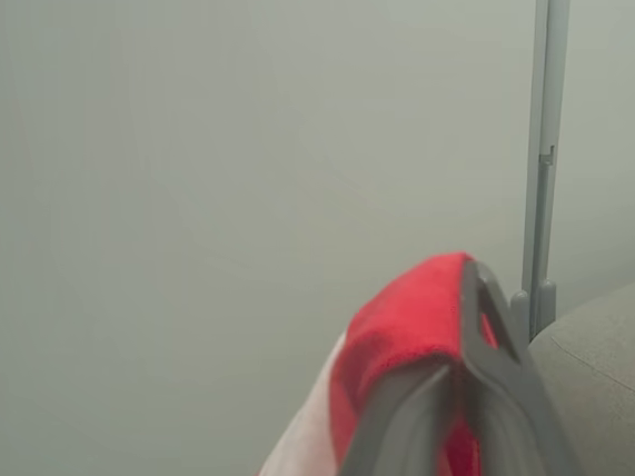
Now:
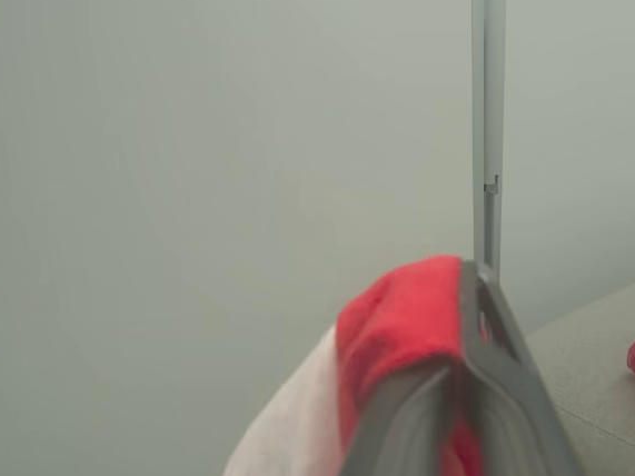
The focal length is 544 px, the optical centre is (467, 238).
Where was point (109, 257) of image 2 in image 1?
[180, 207]
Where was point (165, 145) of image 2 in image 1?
[235, 100]
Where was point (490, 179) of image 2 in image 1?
[546, 150]
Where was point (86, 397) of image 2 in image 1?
[154, 339]
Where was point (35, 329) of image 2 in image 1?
[110, 272]
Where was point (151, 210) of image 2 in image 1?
[220, 164]
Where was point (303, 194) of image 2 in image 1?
[363, 155]
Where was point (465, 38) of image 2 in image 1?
[529, 4]
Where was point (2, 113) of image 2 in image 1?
[86, 63]
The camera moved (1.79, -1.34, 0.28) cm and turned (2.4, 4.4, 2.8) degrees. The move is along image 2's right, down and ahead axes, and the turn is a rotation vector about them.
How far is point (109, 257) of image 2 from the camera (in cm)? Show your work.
In image 1: (180, 207)
Lens distortion: too large to triangulate
Depth ≈ 57.6 cm
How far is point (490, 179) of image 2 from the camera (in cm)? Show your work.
In image 1: (546, 150)
Lens distortion: small
Corrected for the turn = (546, 150) rotated by (-2.4, -4.4, -2.8) degrees = (500, 171)
Parallax in x = 500 - 490 = 10 px
Pixels from centre = 500 - 467 = 33 px
Depth = (focal length · move right - pixels from centre · move ahead) / parallax = (544 · 1.79 - 33 · 0.28) / 10 = (973.76 - 9.24) / 10 = 964.52 / 10 = 96.5 cm
